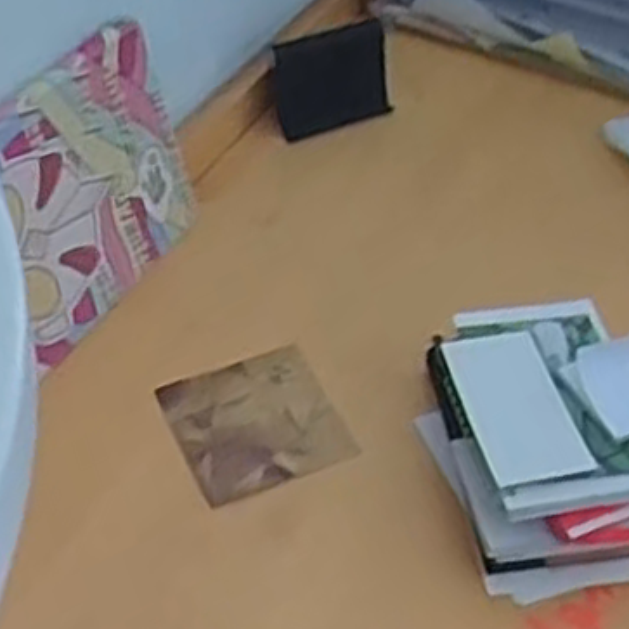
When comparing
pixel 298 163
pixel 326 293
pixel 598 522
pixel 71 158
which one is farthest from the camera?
pixel 298 163

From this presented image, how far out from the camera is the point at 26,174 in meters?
0.696

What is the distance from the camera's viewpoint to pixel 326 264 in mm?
820

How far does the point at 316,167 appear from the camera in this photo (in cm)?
88.6

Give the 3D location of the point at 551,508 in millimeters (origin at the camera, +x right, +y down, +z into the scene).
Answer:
(126, 103, 609)

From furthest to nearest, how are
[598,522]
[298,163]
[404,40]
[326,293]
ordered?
[404,40] > [298,163] > [326,293] > [598,522]

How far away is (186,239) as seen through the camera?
82.0cm

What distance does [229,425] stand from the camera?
2.340ft

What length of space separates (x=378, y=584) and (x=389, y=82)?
468 millimetres

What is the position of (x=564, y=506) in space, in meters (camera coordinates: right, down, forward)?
(0.133, 0.102, 0.610)

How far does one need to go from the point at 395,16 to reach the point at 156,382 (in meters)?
0.443

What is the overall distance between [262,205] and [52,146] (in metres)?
0.191

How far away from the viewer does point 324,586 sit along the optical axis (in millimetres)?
638

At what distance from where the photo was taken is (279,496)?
67.9 cm

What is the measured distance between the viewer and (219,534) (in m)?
0.666

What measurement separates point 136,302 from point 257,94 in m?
0.215

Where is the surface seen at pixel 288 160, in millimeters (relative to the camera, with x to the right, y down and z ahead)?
(-20, -120, 891)

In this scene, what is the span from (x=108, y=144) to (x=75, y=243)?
0.069 metres

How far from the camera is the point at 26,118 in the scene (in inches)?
27.04

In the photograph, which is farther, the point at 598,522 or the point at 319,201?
the point at 319,201

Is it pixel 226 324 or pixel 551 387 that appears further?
pixel 226 324

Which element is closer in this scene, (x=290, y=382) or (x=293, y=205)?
(x=290, y=382)

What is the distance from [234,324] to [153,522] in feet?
0.508
